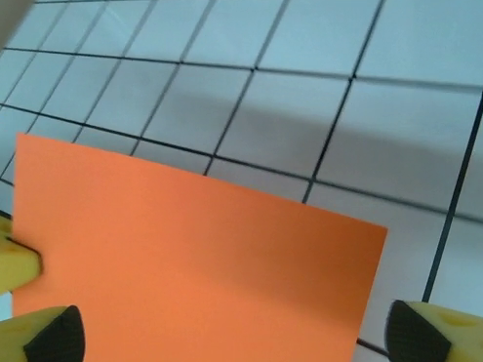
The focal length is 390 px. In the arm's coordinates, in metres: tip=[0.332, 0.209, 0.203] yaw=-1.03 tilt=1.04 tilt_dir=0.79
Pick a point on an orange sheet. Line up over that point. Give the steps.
Orange sheet: pixel (221, 293)
Where the gripper would land: (324, 360)
Gap right in the picture ≈ -0.040 m
Gap up in the picture ≈ 0.030 m
Picture right, in the arm's axes = (cos(yaw), sin(yaw)) = (cos(-1.03), sin(-1.03)) = (0.515, -0.857)
Picture up, in the arm's axes = (-sin(yaw), cos(yaw)) = (0.857, 0.515)
Move = gap right × picture right + gap up × picture up = -0.040 × (0.515, -0.857) + 0.030 × (0.857, 0.515) = (0.005, 0.050) m
Goal = tip + move = (0.332, 0.209) + (0.005, 0.050) = (0.337, 0.259) m
Length of the move = √(0.005² + 0.050²) = 0.050 m
Lined up to begin with (within 0.02 m)? 0.050 ≥ 0.02, so no
